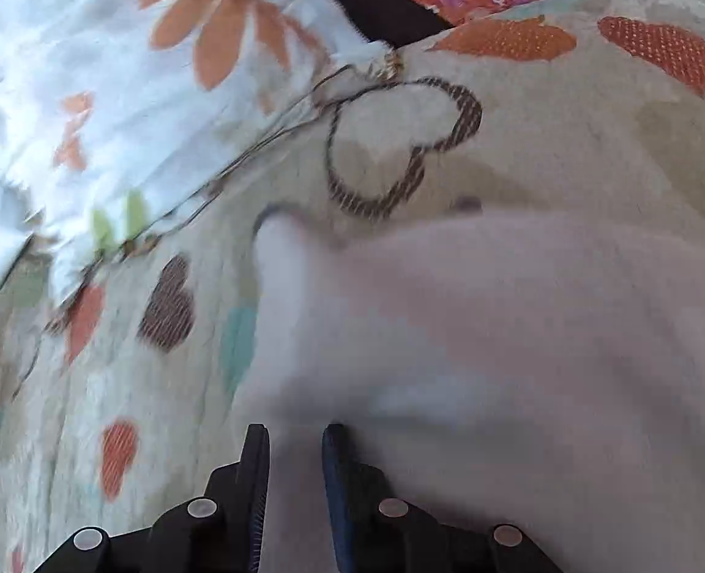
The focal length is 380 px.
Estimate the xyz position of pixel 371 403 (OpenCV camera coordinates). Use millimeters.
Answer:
(6, 36, 112)

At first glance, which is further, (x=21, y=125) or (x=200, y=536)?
(x=21, y=125)

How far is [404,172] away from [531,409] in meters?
0.133

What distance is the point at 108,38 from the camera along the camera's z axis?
0.194 meters

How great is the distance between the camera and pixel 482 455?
9.5cm

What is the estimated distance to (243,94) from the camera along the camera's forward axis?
24.2 centimetres

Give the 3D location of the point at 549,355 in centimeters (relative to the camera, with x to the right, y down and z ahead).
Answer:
(5.7, 1.8, 9.7)

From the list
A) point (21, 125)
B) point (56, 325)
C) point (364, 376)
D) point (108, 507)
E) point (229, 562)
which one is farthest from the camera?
point (56, 325)

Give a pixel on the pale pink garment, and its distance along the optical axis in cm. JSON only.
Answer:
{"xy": [514, 344], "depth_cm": 10.2}

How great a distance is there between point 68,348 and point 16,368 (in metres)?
0.225

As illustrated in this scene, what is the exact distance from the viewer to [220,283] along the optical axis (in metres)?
0.228

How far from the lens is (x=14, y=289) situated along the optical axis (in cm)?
48.1

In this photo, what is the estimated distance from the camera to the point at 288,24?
0.230 m

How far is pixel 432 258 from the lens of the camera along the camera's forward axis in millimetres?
128

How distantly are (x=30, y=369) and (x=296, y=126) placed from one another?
18.24 inches

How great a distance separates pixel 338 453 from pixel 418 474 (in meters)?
0.027

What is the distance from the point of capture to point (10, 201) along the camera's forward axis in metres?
0.440

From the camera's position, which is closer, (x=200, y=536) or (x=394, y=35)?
(x=200, y=536)
